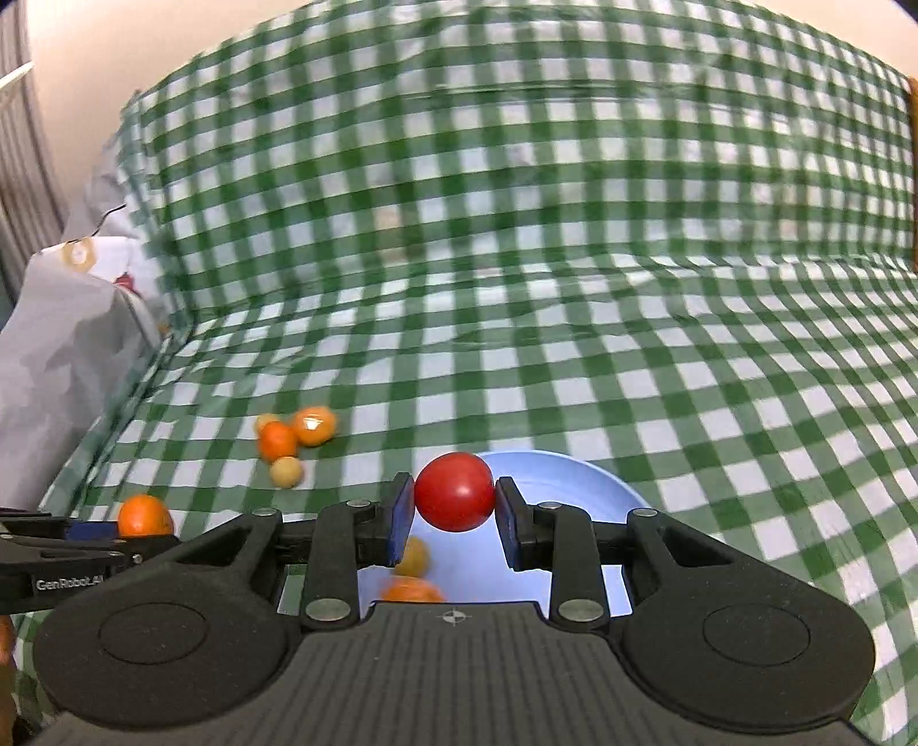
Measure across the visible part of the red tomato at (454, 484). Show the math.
Actual span ≈ 2.8 cm
Endpoints: (454, 452), (454, 532)
Apparent span = 532 − 452 = 80 px
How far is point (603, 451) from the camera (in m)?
0.322
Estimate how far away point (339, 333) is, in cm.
49.1
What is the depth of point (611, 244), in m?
0.547
